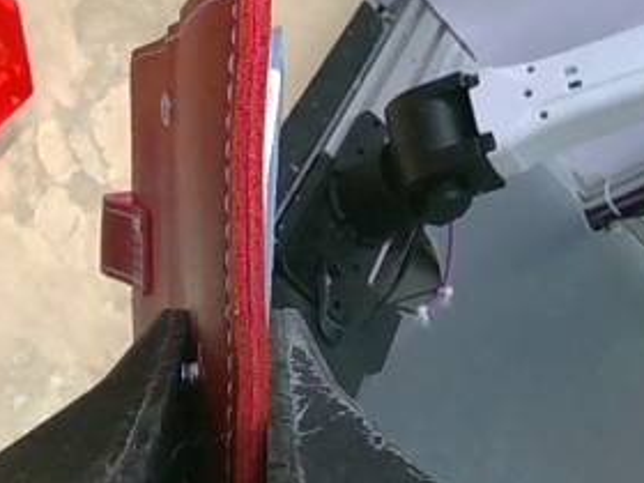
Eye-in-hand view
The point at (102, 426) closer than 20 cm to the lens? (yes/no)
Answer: yes
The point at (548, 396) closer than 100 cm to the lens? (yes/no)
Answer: yes
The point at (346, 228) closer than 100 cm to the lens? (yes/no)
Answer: yes
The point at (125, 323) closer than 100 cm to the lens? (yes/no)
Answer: yes
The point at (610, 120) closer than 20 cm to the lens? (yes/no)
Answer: no
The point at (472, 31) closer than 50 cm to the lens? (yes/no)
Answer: no
